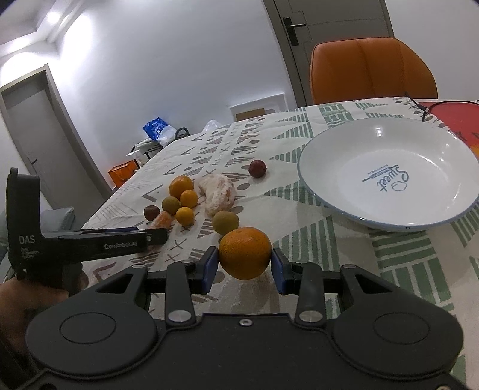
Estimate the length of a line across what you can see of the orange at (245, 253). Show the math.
Actual size ≈ 3.4 cm
Endpoints: (245, 227), (245, 279)
Size in pixels = 279 - 227 = 52 px
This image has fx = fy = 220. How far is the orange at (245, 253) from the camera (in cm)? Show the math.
Depth = focal length · actual size / size in pixels = 220 · 3.4 / 52 = 14.4 cm
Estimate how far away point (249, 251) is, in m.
0.13
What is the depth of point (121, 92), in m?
1.86
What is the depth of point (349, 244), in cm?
17.6
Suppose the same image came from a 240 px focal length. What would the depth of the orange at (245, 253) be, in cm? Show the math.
Depth = focal length · actual size / size in pixels = 240 · 3.4 / 52 = 15.7 cm
